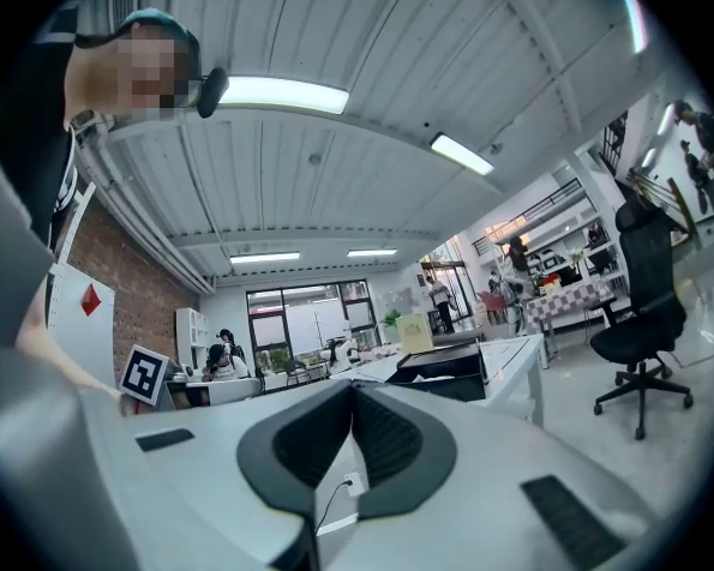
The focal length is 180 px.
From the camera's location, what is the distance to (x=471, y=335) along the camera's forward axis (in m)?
3.95

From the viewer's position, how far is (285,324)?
4.42 metres

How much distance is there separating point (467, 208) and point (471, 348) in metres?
4.20

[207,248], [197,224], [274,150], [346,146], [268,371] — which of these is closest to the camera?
[274,150]

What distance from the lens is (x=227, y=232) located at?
2.55 meters

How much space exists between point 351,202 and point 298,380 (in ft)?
12.68

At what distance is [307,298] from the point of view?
15.558 feet

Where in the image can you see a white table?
(516, 355)

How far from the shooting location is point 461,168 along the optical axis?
214.2cm

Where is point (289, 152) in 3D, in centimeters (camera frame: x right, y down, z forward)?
(-73.6, -148.5, 167.3)

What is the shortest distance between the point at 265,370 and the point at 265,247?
300.4 cm

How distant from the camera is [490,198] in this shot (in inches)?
126.41

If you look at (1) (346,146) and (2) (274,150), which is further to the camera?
(1) (346,146)

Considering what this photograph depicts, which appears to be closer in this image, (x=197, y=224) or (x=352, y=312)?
(x=197, y=224)

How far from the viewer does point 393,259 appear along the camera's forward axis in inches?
201.52

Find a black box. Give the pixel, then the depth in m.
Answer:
(441, 372), 0.460 m

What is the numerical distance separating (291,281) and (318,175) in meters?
3.22

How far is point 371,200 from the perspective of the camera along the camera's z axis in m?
2.86

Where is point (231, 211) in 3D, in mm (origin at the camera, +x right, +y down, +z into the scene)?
(-1832, -1088, 2196)

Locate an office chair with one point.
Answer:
[645,310]
